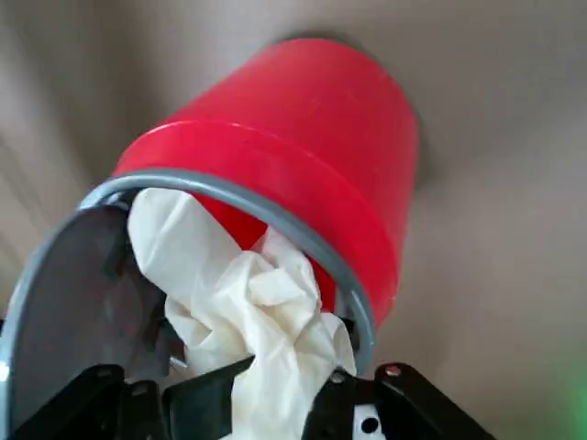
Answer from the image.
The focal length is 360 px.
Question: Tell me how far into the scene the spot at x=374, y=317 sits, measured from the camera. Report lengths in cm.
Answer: 17.0 centimeters.

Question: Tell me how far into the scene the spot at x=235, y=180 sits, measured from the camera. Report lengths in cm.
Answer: 14.4 centimeters.

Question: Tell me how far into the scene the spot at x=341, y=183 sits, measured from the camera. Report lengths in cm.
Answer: 16.3 centimeters.

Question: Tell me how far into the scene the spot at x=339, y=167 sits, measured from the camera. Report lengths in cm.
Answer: 16.8 centimeters.

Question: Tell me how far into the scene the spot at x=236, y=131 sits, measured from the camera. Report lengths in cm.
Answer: 15.9 centimeters.

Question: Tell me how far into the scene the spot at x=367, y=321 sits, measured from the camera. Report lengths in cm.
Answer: 15.8 centimeters.

